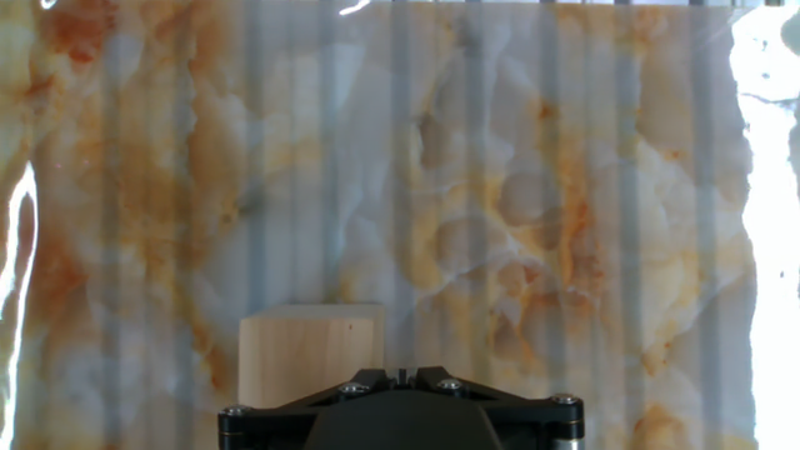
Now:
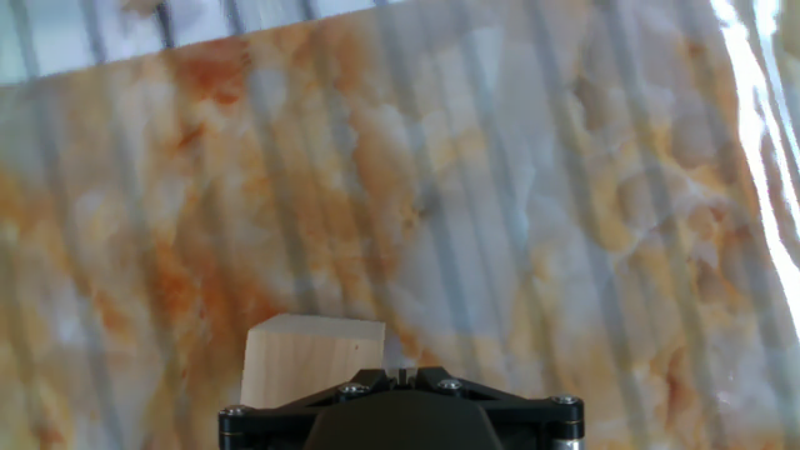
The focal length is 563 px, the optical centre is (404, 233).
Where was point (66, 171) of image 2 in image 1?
out of view
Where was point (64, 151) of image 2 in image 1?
out of view
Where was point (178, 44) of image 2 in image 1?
out of view
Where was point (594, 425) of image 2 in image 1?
hidden
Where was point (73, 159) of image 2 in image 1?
out of view
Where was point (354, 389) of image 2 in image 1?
on the gripper
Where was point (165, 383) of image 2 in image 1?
out of view
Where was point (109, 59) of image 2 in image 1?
out of view
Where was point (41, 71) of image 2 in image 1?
out of view
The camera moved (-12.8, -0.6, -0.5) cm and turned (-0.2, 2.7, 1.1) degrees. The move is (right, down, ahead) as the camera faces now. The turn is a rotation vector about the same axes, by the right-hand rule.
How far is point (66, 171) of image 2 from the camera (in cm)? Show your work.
In image 1: out of view, so can't triangulate
Depth by eye: about 30.9 cm
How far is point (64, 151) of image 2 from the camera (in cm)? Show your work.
In image 1: out of view, so can't triangulate
Depth by eye: about 30.9 cm
